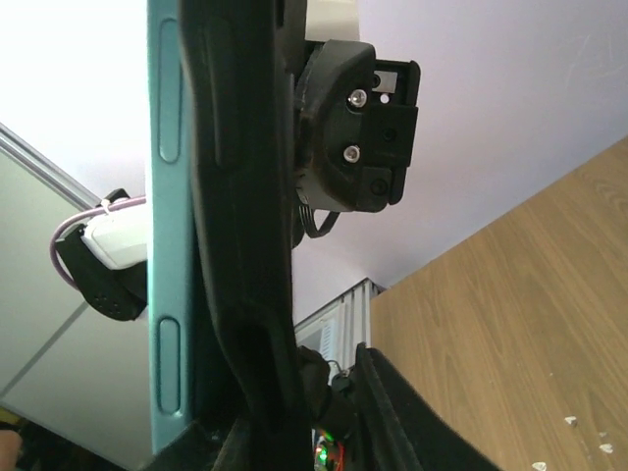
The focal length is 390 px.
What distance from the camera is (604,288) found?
0.419 m

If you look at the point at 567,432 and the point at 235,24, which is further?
the point at 567,432

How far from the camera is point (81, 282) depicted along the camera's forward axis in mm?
395

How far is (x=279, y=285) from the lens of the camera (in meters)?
0.056

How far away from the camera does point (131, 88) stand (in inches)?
25.15

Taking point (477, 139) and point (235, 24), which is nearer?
point (235, 24)

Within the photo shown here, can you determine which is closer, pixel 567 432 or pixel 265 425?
pixel 265 425

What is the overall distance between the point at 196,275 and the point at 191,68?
31mm

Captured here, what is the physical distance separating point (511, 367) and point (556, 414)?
7.2 cm

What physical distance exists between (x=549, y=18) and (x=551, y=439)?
0.534m

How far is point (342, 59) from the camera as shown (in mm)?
129

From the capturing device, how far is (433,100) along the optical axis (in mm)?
602

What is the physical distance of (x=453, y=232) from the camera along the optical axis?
0.721 meters

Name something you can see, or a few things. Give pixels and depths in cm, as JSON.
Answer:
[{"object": "matte black phone case", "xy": [246, 246], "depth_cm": 5.4}]

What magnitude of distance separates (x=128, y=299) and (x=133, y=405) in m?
0.962

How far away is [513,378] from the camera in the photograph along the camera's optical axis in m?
0.427

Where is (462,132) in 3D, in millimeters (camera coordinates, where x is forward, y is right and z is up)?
(624, 240, 170)

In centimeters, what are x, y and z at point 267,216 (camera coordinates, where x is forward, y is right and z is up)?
(5.3, -0.7, 0.3)
